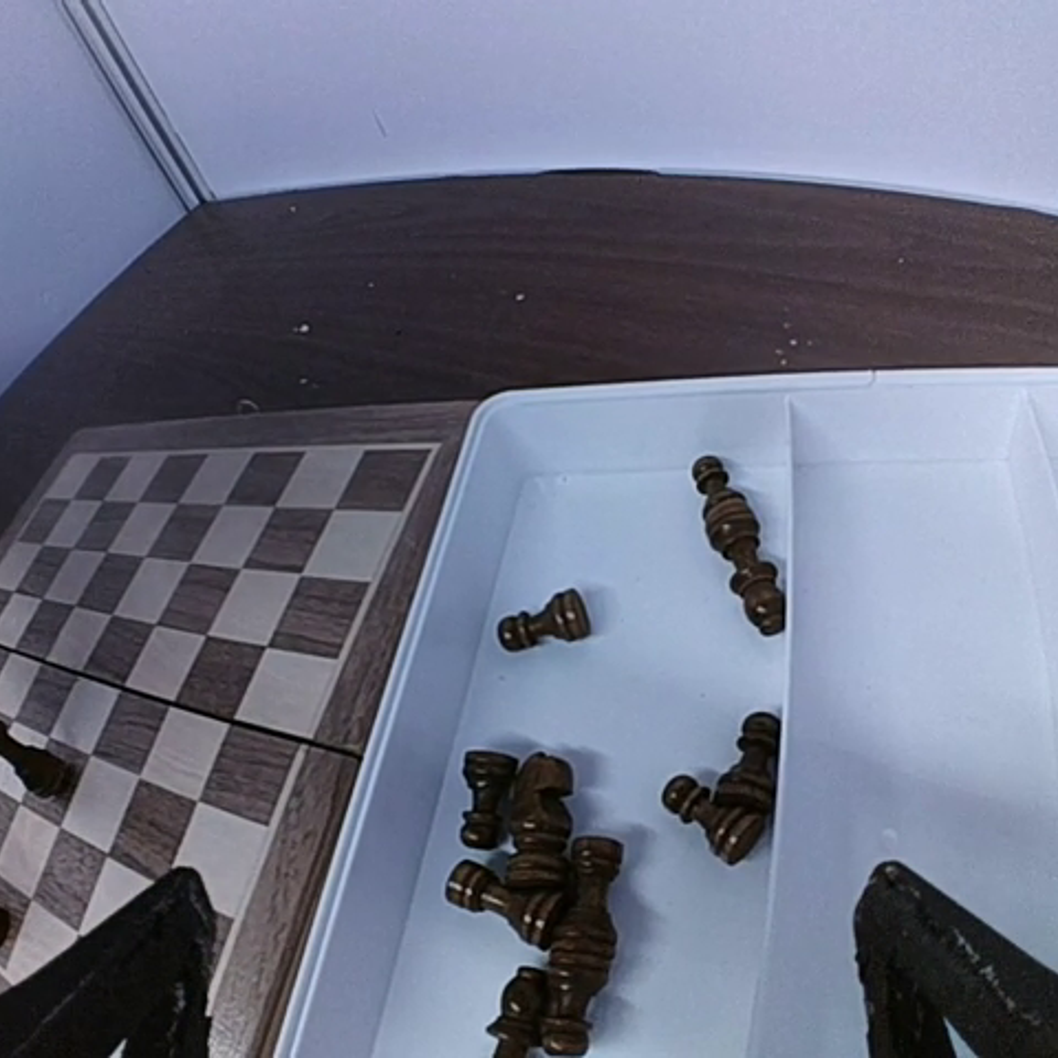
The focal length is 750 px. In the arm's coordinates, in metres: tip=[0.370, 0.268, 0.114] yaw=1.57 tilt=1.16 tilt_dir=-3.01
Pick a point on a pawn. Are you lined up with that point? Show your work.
Pawn: pixel (563, 618)
Going straight down, the gripper lands at: (656, 985)
Gap right in the image ~ -0.016 m
Gap up in the image ~ 0.109 m
Image right, in the arm's axes = (cos(yaw), sin(yaw)) = (cos(1.57), sin(1.57)) = (0.001, 1.000)
Image up, in the arm's axes = (-sin(yaw), cos(yaw)) = (-1.000, 0.001)
Move = gap right * image right + gap up * image up = -0.016 * (0.001, 1.000) + 0.109 * (-1.000, 0.001) = (-0.109, -0.016) m
New position = tip + move = (0.370, 0.268) + (-0.109, -0.016) = (0.261, 0.252) m
Distance to move = sqrt((-0.109)**2 + (-0.016)**2) = 0.110 m
Lined up (within 0.02 m)? 0.110 >= 0.02, so no
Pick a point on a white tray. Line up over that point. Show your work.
White tray: pixel (992, 671)
Going straight down, the gripper lands at: (656, 985)
Gap right in the image ~ 0.106 m
Gap up in the image ~ 0.068 m
Image right, in the arm's axes = (cos(yaw), sin(yaw)) = (cos(1.57), sin(1.57)) = (0.001, 1.000)
Image up, in the arm's axes = (-sin(yaw), cos(yaw)) = (-1.000, 0.001)
Move = gap right * image right + gap up * image up = 0.106 * (0.001, 1.000) + 0.068 * (-1.000, 0.001) = (-0.068, 0.106) m
New position = tip + move = (0.370, 0.268) + (-0.068, 0.106) = (0.302, 0.374) m
Distance to move = sqrt((-0.068)**2 + 0.106**2) = 0.126 m
Lined up already (within 0.02 m)? 0.126 >= 0.02, so no
